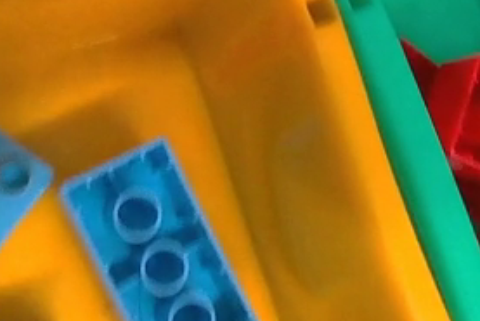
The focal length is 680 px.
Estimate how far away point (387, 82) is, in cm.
15.2
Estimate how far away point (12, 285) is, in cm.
18.7
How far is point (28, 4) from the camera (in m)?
0.155
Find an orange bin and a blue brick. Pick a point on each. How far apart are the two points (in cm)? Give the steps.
Orange bin: pixel (106, 26), depth ≈ 19.5 cm
Blue brick: pixel (149, 236), depth ≈ 18.0 cm
Difference across the image ≈ 6.0 cm
Depth difference = 19.5 − 18.0 = 1.5 cm
Total distance = √(difference across the image² + depth difference²) = √(6.0² + 1.5²) = 6.2 cm
